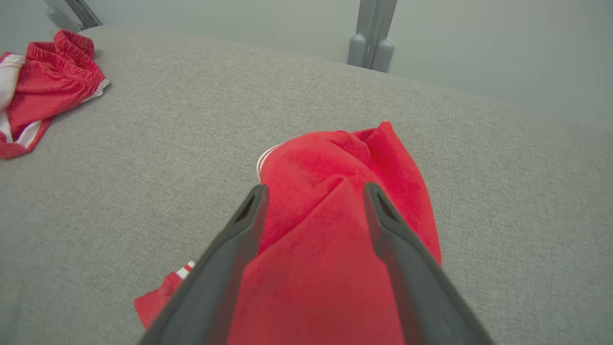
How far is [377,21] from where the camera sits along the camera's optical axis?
0.514 m

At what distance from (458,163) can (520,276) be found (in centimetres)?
11.7

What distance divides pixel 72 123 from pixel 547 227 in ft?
1.836

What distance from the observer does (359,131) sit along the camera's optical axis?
9.77 inches

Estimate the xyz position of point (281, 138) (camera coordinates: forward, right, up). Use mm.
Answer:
(270, -28, 38)

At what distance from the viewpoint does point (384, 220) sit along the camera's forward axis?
85 millimetres

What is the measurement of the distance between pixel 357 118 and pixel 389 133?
0.217ft

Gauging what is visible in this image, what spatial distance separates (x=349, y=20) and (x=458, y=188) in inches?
18.34

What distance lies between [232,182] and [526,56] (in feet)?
2.000

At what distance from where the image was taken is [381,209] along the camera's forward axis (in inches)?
3.57

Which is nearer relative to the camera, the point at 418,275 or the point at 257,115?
the point at 418,275

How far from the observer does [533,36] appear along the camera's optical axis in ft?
1.377

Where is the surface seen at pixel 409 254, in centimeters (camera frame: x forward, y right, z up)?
(7.2, 3.1, -2.5)

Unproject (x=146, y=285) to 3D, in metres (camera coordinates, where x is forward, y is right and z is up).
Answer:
(0.211, -0.146, -0.104)

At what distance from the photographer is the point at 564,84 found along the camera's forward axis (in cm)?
46.6

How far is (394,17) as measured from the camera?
1.620 ft

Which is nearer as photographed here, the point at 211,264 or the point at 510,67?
the point at 211,264

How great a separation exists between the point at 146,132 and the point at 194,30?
596 millimetres

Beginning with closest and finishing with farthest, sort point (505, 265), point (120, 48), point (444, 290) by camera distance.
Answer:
point (444, 290) < point (505, 265) < point (120, 48)

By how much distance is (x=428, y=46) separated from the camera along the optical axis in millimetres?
517

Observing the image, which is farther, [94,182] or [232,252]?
[94,182]

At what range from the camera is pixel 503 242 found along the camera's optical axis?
21.6 cm

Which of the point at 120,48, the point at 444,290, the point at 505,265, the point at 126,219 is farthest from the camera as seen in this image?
the point at 120,48
